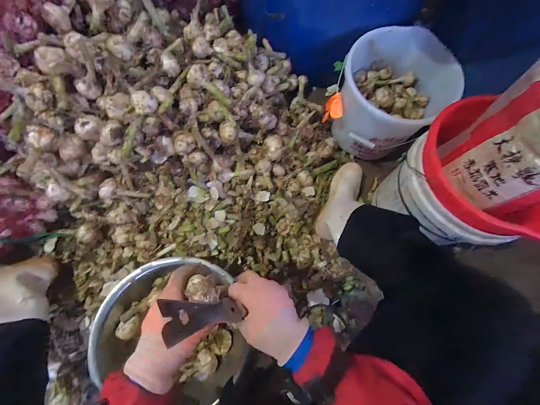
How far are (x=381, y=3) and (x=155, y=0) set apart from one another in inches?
24.44

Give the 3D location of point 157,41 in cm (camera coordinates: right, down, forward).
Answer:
(-27.4, -39.0, 59.4)

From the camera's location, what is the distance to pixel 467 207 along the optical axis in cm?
40.8

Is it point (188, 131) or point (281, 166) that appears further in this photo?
point (281, 166)

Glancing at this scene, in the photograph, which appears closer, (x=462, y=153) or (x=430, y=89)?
(x=462, y=153)

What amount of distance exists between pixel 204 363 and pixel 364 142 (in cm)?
63.3

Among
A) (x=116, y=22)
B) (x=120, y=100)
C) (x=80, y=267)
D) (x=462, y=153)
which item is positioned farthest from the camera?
(x=80, y=267)

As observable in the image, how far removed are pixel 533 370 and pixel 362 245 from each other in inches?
11.30

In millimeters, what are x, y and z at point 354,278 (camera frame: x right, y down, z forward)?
(231, 207, 665)

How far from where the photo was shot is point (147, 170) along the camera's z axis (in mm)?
617

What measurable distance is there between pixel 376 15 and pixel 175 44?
1.754 feet

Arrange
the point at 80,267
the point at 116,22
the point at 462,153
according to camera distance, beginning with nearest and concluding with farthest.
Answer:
the point at 462,153 → the point at 116,22 → the point at 80,267

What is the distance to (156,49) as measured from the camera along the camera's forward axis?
595 millimetres

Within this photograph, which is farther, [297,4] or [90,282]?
[297,4]

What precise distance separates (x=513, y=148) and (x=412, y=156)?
0.516 ft

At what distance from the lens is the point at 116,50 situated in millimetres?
558

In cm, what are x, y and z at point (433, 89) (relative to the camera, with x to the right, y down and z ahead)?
(41.6, -28.7, 62.0)

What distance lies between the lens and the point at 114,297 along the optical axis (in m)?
0.515

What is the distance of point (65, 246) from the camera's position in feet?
2.144

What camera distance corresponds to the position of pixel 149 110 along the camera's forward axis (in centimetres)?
51.4

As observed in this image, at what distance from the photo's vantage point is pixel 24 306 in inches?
20.26

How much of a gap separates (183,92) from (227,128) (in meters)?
0.137

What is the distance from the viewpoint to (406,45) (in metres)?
0.627
